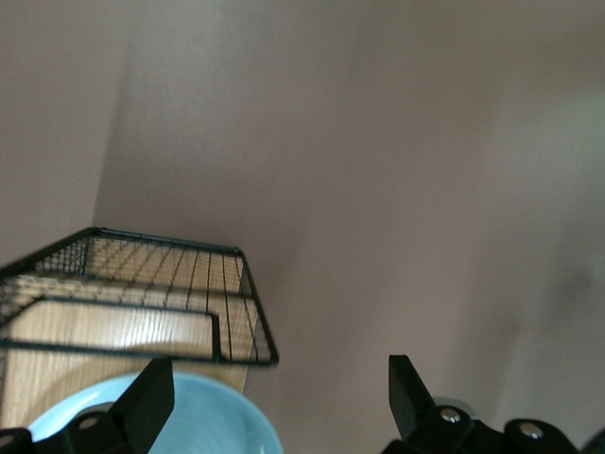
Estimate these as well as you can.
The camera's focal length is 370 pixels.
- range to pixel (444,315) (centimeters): 49
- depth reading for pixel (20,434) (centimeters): 10
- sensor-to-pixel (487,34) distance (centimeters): 43
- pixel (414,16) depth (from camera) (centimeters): 41
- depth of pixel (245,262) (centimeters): 40
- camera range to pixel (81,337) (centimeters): 37
